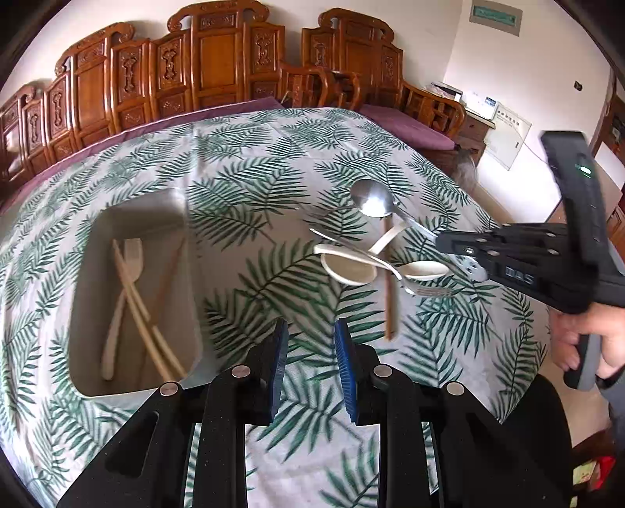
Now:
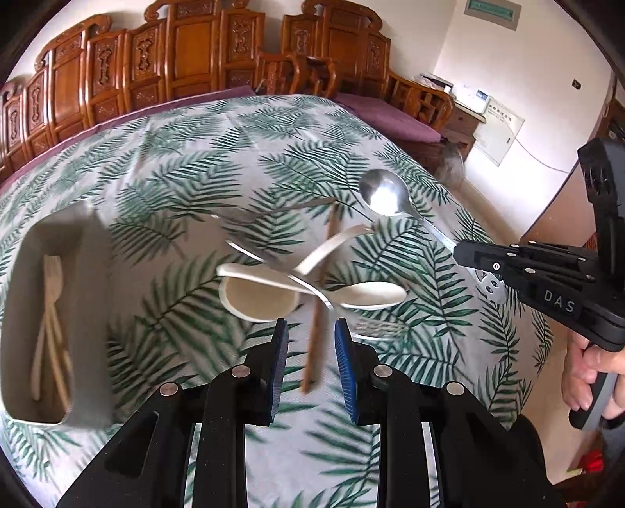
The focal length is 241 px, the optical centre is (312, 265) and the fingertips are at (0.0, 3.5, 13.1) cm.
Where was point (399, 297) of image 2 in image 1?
[443, 272]
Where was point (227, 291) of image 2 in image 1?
[327, 263]
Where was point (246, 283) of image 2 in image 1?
[338, 258]
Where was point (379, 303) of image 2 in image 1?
[430, 275]
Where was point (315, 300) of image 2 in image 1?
[385, 273]
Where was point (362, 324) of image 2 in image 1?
[420, 290]
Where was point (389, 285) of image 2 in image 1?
[435, 263]
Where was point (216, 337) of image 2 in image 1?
[315, 302]
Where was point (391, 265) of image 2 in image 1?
[433, 251]
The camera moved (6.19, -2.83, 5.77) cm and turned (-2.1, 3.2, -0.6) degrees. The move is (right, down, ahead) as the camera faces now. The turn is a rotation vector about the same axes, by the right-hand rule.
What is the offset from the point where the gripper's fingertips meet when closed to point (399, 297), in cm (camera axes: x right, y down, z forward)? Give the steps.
Same point in image 1: (443, 272)
Lens distortion: significant, but it mostly cancels in the depth
With the camera's turn undone = (443, 272) rotated by (2.1, -3.2, 0.6) degrees = (426, 264)
Disparity in y = 264 - 297 = -33 px
Pixels from centre = 264 - 265 = -1 px
Depth = (focal length * move down - pixels from centre * move ahead) / disparity = (241 * (-2.83) - (-1) * 5.77) / (-33) = (-682.03 - (-5.77)) / (-33) = -676.26 / (-33) = 20.5 cm
Right of the camera ~ 7.8 cm
Down from the camera ~ 2.9 cm
From the fingertips = (right, down, depth) - fingertips = (7.8, 2.9, 20.5) - (0.0, 3.5, 13.1) = (7.8, -0.6, 7.4) cm
Between the fingers? no
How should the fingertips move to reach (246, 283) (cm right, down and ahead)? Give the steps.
Same point in image 1: (338, 258)
Lens distortion: small
With the camera's turn undone = (338, 258) rotated by (2.1, -3.2, 0.6) degrees = (325, 249)
Disparity in x = 325 - 246 = 79 px
Pixels from centre = 325 - 312 = 13 px
Depth = (focal length * move right - pixels from centre * move ahead) / disparity = (241 * 6.19 - 13 * 5.77) / 79 = (1491.79 - 75.01) / 79 = 1416.78 / 79 = 17.9 cm
Right of the camera = (x - centre x) * depth / focal length = (246 - 312) * 17.9 / 241 = -4.9 cm
Down from the camera = (y - centre y) * depth / focal length = (283 - 265) * 17.9 / 241 = 1.3 cm
From the fingertips = (right, down, depth) - fingertips = (-4.9, 1.3, 17.9) - (0.0, 3.5, 13.1) = (-4.9, -2.2, 4.8) cm
Between the fingers? no
